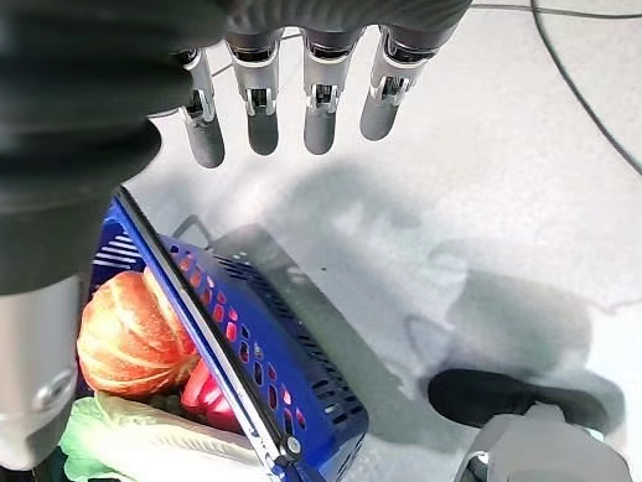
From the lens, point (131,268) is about 54.6cm away.
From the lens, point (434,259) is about 62.9cm away.
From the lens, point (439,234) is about 63.4cm away.
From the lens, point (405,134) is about 68.7cm away.
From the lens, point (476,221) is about 61.7cm away.
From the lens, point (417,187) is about 66.2cm away.
